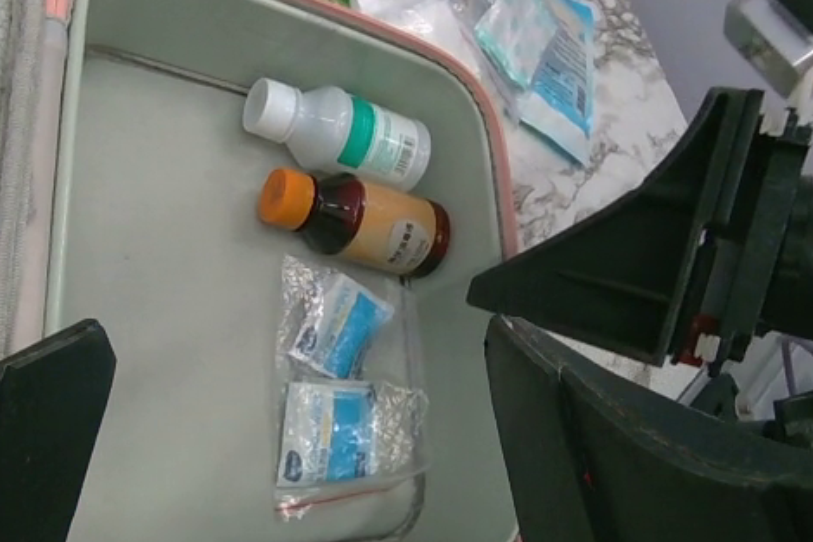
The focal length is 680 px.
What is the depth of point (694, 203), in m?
0.235
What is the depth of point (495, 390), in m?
0.143
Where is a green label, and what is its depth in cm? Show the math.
Location: (360, 139)
Edge pixels: (351, 167), (366, 101)
Size in pixels = √((366 − 351)² + (167 − 101)²) = 68 px
Physical size ≈ 3.6 cm
Distance from the camera = focal length × physical size ÷ size in pixels = 680 × 3.6 ÷ 68 = 36.0 cm
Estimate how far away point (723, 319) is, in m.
0.225
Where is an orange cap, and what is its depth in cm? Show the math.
Location: (286, 196)
Edge pixels: (277, 226), (295, 172)
Size in pixels = √((295 − 277)² + (226 − 172)²) = 57 px
Physical size ≈ 2.8 cm
Distance from the camera = focal length × physical size ÷ size in pixels = 680 × 2.8 ÷ 57 = 33.4 cm
